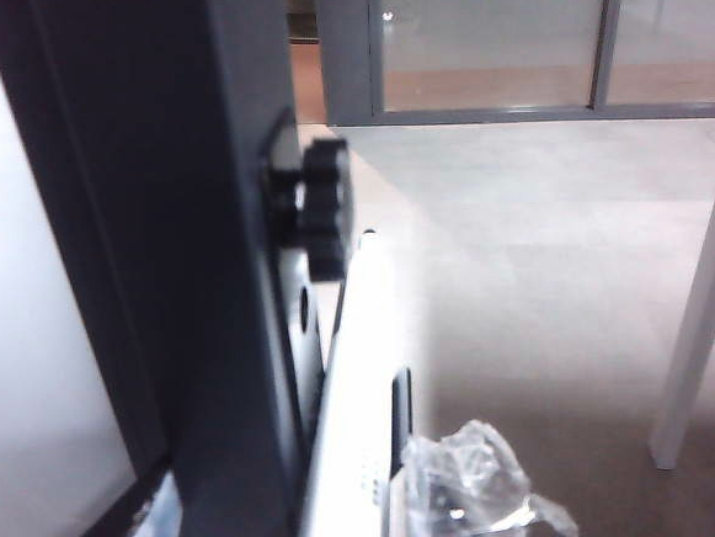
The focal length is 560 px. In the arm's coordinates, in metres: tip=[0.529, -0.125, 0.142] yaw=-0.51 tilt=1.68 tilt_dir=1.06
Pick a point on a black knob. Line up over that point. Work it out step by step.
Black knob: at (319, 207)
Where the gripper would land: (296, 457)
Offset right in the picture: about 0.006 m
Offset up in the picture: about 0.005 m
Picture right, in the arm's axes = (cos(yaw), sin(yaw)) = (cos(-0.51), sin(-0.51)) = (0.873, -0.488)
Picture up, in the arm's axes = (-sin(yaw), cos(yaw)) = (0.488, 0.873)
Move = offset right * picture right + offset up * picture up = 0.006 * (0.873, -0.488) + 0.005 * (0.488, 0.873) = (0.008, 0.001) m
Target = tip + move = (0.529, -0.125) + (0.008, 0.001) = (0.537, -0.124) m
Length of the move = sqrt(0.008^2 + 0.001^2) = 0.008 m
Lined up before the move (within 0.02 m)? 0.008 < 0.02, so yes
